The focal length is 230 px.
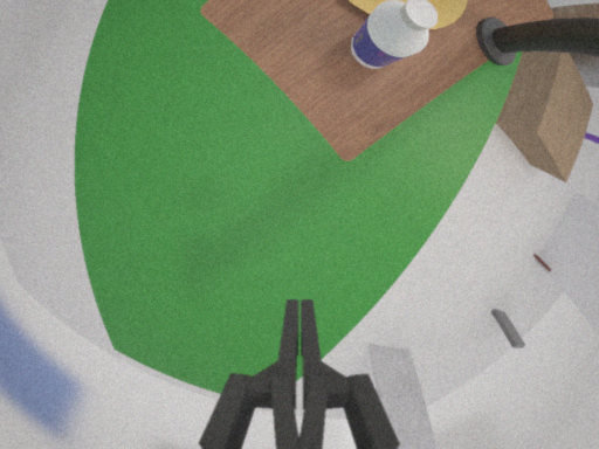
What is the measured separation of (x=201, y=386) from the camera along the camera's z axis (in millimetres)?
778

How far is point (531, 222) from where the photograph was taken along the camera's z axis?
130.8cm

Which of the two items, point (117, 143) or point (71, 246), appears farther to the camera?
point (71, 246)

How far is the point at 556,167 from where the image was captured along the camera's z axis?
751 mm

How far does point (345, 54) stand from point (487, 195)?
1.546m

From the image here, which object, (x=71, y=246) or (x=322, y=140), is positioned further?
(x=71, y=246)

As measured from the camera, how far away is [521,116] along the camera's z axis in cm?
76.8

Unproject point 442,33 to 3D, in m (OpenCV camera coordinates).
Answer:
(0.221, -0.295, 0.227)

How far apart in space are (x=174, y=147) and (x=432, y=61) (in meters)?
0.427

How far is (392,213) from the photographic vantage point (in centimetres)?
37.8

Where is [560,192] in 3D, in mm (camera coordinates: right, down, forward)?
(2379, -293, 1150)

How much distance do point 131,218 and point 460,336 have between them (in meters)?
2.988

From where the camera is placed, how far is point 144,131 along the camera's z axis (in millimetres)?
312

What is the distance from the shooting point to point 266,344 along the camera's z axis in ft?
1.864

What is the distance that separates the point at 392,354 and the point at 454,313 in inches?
28.43

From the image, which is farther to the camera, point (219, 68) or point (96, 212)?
point (96, 212)

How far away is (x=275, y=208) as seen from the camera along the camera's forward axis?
379 mm

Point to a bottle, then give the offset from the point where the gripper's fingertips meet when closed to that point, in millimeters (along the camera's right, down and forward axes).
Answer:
(393, 32), offset (85, -220, 38)
